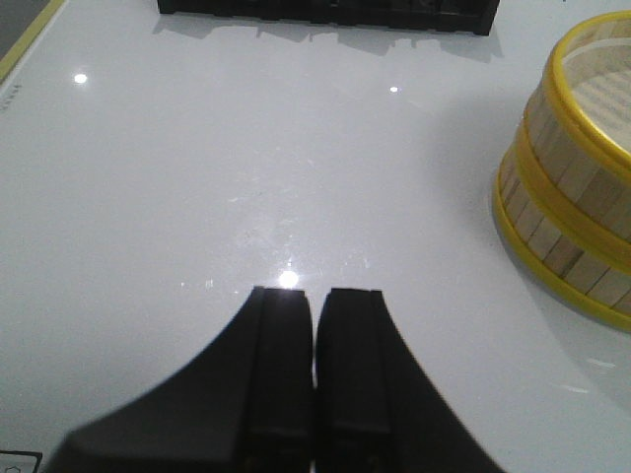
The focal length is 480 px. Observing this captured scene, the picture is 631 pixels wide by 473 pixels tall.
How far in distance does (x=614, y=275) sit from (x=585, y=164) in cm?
8.0

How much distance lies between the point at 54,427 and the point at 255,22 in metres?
0.48

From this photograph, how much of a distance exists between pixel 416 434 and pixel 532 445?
27.9 cm

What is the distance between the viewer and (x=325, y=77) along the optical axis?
0.53m

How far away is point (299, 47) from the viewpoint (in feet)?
1.84

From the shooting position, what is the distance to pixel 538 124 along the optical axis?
1.123 ft

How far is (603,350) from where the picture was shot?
0.34m

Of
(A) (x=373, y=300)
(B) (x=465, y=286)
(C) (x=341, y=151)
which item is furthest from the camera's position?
(C) (x=341, y=151)

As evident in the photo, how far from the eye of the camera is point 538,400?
1.038 ft

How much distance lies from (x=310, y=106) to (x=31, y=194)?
266 millimetres

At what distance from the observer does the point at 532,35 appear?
1.942 feet

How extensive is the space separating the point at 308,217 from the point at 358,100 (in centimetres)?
16.6

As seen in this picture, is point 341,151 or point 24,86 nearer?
point 341,151

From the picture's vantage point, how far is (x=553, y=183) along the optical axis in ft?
1.08

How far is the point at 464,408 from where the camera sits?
0.31 m

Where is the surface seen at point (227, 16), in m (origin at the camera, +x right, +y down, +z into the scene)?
(-0.109, -0.243, 0.595)

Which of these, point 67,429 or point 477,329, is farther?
point 477,329

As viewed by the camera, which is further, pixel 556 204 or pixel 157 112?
pixel 157 112

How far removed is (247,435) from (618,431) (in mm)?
326

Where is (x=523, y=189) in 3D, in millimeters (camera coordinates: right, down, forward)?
(155, -19, 363)

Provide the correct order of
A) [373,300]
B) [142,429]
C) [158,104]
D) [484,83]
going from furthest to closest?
[484,83], [158,104], [373,300], [142,429]

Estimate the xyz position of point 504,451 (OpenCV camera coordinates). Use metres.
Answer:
(0.114, 0.144, 0.296)

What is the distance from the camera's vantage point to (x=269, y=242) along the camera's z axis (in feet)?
1.27
